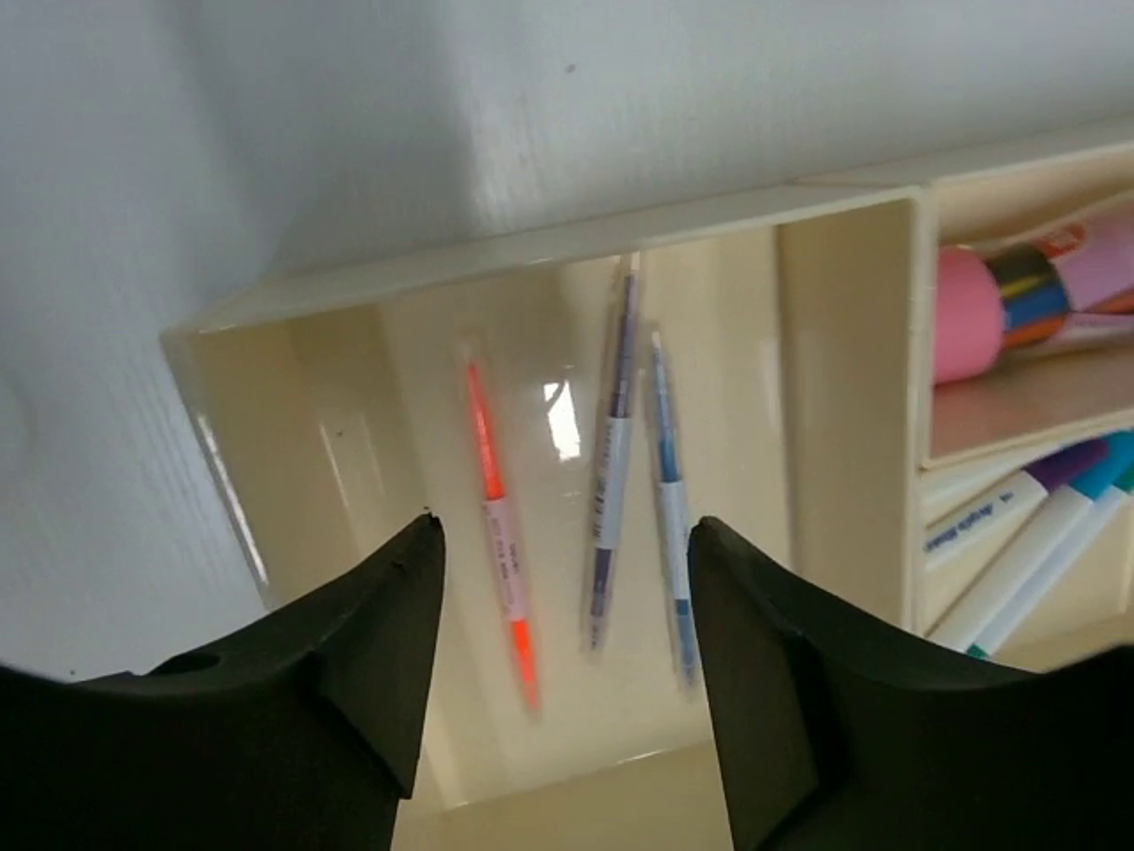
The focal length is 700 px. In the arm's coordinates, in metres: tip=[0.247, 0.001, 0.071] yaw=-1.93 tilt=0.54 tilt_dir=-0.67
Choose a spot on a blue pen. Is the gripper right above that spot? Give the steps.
Blue pen: at (670, 488)
Going straight down, the gripper lands at: (521, 415)
Error right in the image ≈ 0.051 m
Error up in the image ≈ -0.028 m
Image right, in the arm's axes = (cos(yaw), sin(yaw)) = (cos(-1.93), sin(-1.93)) = (-0.352, -0.936)
Image up, in the arm's axes = (-sin(yaw), cos(yaw)) = (0.936, -0.352)
Move = error right × image right + error up × image up = 0.051 × (-0.352, -0.936) + (-0.028) × (0.936, -0.352) = (-0.044, -0.038) m
New position = tip + move = (0.247, 0.001) + (-0.044, -0.038) = (0.203, -0.037) m
Distance to move = √((-0.044)² + (-0.038)²) = 0.058 m
Lined up (within 0.02 m)? 0.058 ≥ 0.02, so no
